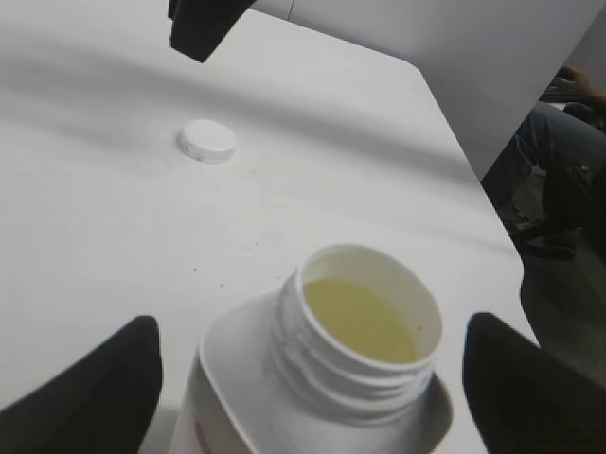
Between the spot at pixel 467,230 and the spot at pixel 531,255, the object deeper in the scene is the spot at pixel 531,255.
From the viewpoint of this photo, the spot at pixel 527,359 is 9.4 cm away.
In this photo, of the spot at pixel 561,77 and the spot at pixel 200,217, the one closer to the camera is the spot at pixel 200,217.
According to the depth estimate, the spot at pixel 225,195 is 31.0 cm from the camera.
